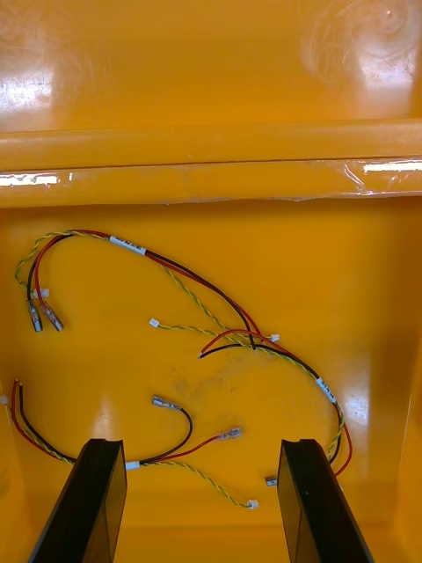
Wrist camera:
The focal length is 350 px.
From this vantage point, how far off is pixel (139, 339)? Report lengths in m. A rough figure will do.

0.24m

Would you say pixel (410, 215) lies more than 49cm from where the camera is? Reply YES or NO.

NO

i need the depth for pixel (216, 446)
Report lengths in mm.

264mm

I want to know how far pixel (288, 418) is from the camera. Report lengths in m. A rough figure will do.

0.26m

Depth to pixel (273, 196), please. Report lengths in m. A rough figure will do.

0.15m

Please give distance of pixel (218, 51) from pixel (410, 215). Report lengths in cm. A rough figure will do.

15cm

